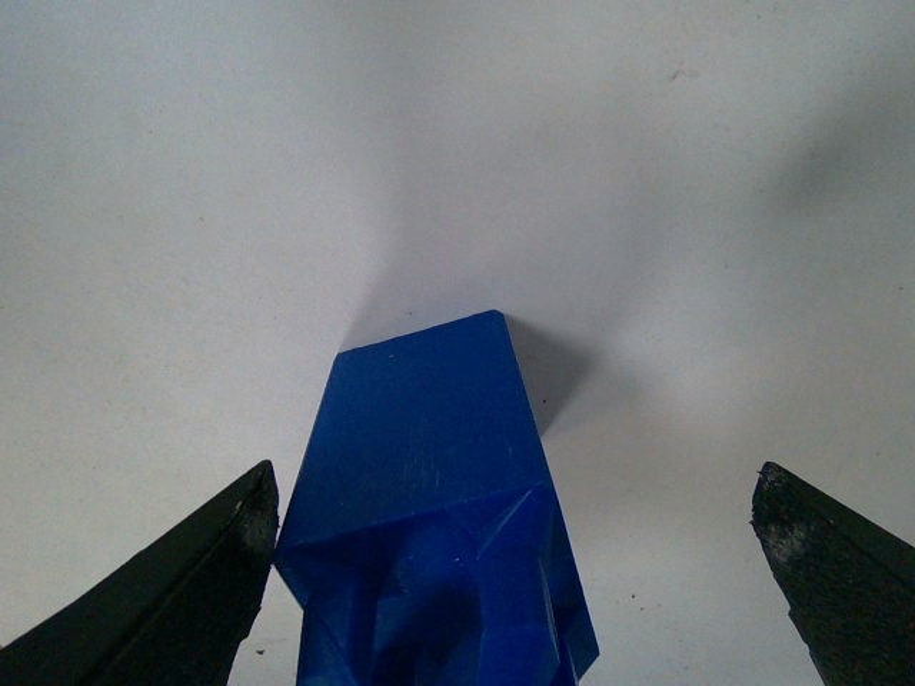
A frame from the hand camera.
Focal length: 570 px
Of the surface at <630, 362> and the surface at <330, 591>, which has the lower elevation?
It's the surface at <630, 362>.
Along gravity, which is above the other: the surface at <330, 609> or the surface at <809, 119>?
The surface at <330, 609> is higher.
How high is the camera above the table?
It's 13.5 cm up.
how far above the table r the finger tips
I'd estimate 5.5 cm.
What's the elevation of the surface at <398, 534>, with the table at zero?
Its height is 7.0 cm.
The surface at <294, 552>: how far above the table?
Its height is 6.9 cm.
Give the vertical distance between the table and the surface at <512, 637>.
Its height is 8.8 cm.
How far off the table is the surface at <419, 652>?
Its height is 7.7 cm.
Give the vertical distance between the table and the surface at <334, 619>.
Its height is 7.8 cm.
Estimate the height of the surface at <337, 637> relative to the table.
It's 8.0 cm up.
